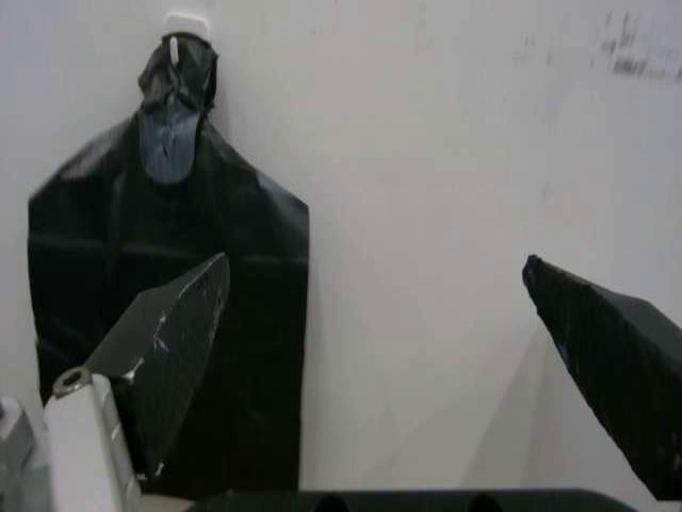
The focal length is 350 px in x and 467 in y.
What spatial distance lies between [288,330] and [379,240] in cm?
14.2

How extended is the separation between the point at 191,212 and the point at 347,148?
18.9 cm

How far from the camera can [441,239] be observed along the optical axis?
44.7 cm

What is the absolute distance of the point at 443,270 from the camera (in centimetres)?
45.4

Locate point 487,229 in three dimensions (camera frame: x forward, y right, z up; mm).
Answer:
(448, 194, 28)

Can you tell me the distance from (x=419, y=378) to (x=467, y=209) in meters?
0.183

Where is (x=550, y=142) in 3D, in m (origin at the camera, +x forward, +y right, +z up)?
(0.432, 0.267, 0.110)

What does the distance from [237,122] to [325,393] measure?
0.942ft

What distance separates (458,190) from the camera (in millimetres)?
437

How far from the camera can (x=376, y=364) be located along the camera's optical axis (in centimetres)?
47.3

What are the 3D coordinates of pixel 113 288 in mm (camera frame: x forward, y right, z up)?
(388, -254, -25)

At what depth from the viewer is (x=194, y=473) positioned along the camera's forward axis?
1.483ft

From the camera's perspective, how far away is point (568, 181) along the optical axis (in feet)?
1.450

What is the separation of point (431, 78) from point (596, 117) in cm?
21.5

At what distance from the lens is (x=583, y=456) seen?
398 mm

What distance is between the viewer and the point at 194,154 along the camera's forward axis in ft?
1.176

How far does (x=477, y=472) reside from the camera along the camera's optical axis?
51.4 centimetres

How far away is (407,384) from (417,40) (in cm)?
33.2
